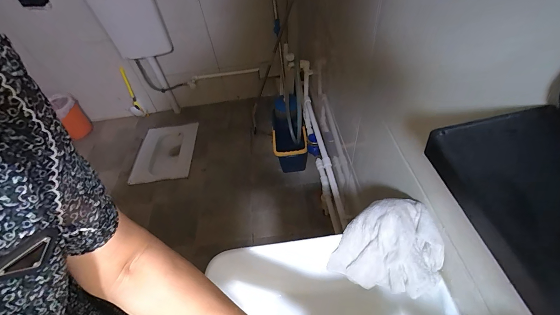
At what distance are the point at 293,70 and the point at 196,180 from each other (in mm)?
930

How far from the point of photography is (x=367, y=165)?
1.567m

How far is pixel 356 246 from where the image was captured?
441mm

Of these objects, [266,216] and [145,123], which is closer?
[266,216]

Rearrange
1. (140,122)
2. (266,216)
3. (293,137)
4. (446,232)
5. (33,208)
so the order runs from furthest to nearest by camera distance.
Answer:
(140,122) → (293,137) → (266,216) → (446,232) → (33,208)

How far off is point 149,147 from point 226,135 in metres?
0.527

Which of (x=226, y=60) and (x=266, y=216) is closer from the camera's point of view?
(x=266, y=216)

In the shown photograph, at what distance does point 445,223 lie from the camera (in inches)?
15.97

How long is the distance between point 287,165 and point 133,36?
4.266 ft

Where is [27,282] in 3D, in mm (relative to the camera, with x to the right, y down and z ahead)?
(-193, 96, 200)

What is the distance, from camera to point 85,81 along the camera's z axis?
1.731m

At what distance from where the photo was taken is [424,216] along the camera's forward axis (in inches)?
16.29

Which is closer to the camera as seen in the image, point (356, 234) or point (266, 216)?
point (356, 234)

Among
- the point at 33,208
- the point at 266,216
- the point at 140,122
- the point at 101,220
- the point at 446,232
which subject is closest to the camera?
the point at 33,208

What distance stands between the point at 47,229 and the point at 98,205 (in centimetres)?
5.1

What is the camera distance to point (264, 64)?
67.59 inches

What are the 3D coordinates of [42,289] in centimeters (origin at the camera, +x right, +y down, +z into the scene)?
(-19.2, 10.7, 21.2)

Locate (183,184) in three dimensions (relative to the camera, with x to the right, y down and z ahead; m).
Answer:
(-0.617, 0.175, 1.680)

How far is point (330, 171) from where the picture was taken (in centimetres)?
110.5

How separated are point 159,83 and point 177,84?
136 mm

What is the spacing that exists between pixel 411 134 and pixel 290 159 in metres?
1.077

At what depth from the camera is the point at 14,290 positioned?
19.4 centimetres

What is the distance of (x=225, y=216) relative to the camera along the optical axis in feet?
5.097
